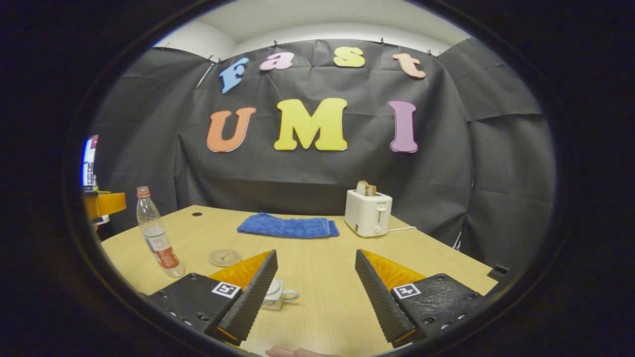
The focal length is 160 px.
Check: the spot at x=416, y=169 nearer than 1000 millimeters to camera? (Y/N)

Y

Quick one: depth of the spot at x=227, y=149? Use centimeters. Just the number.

82.3

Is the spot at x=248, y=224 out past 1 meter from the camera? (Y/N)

N

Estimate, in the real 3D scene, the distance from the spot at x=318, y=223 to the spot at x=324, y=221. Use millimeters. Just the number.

34

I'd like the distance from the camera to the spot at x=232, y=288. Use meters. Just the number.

0.067

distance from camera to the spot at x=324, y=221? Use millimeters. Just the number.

651

